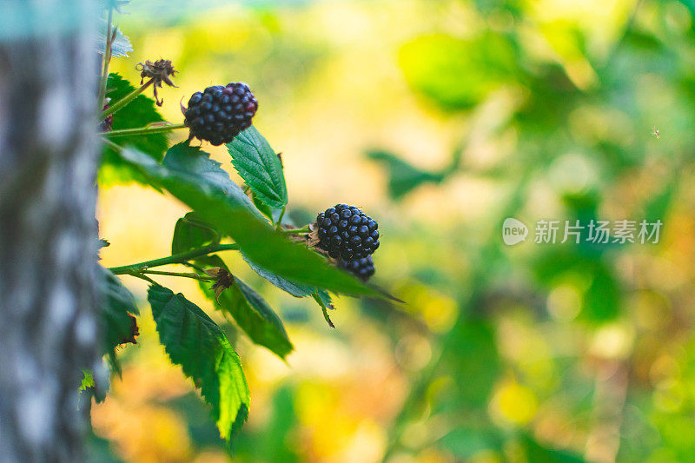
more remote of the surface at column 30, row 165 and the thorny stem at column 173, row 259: thorny stem at column 173, row 259
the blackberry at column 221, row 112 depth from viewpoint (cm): 22.0
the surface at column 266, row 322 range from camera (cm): 25.6
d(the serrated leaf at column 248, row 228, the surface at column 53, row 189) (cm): 4.3
